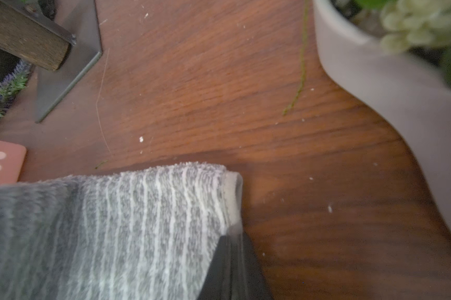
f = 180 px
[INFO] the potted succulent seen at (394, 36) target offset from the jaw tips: right by 4.5 centimetres, up by 9.1 centimetres and back by 0.7 centimetres
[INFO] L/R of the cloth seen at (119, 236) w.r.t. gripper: left
